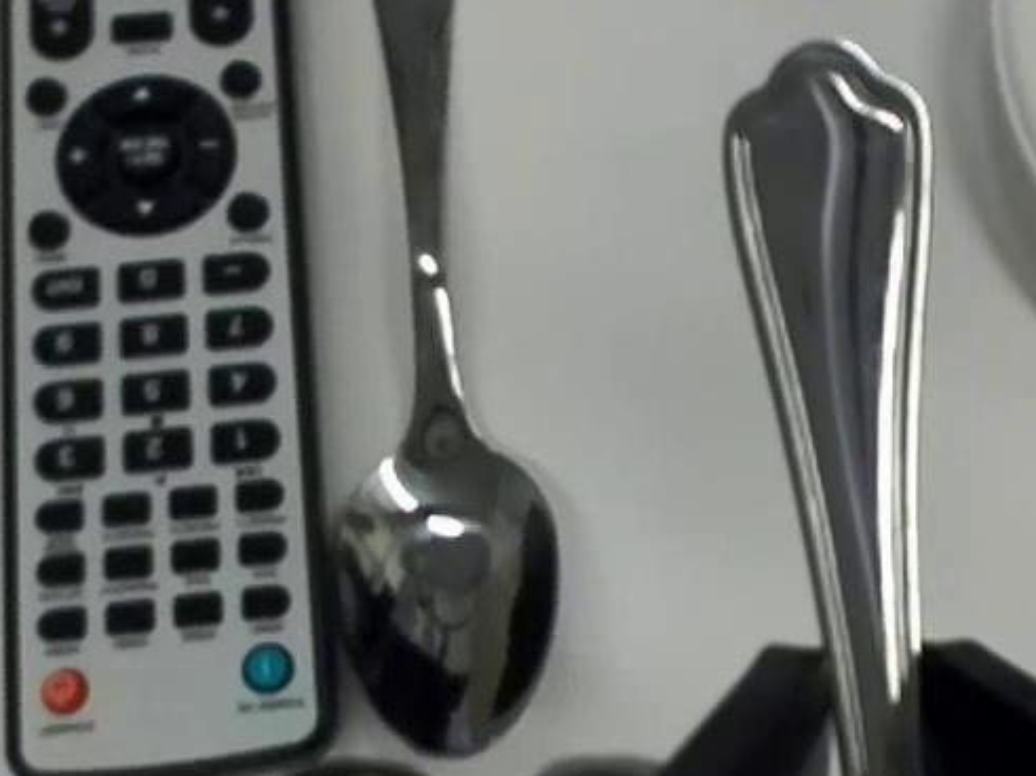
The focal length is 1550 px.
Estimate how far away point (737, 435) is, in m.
0.270
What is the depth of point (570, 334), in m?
0.274
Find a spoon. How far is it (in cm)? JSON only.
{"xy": [448, 526], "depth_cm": 24.2}
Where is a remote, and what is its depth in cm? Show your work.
Pixel: (167, 610)
Edges: (2, 290), (301, 285)
Apparent span = √((301 - 2)² + (290 - 285)²) = 299 px
Actual span ≈ 4.8 cm
Depth = focal length × actual span / apparent span = 1550 × 4.8 / 299 = 24.9 cm
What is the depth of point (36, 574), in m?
0.239
